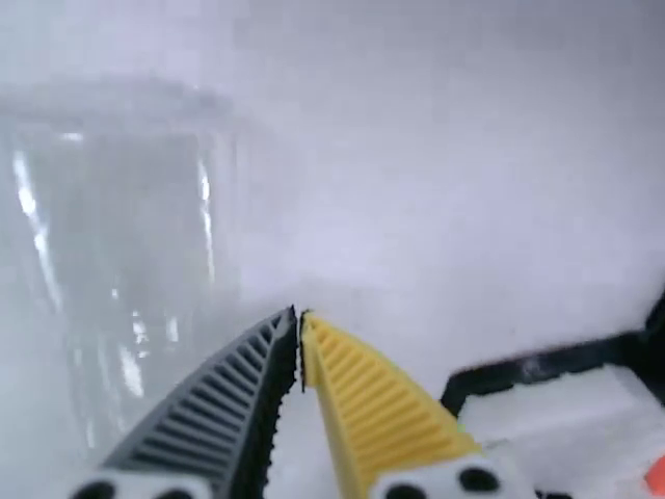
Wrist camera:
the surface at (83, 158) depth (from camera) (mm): 119
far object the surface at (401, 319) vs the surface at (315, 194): surface at (401, 319)
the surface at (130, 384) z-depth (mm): 156
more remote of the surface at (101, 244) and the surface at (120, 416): surface at (120, 416)
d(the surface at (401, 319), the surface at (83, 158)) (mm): 108
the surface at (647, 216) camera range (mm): 163
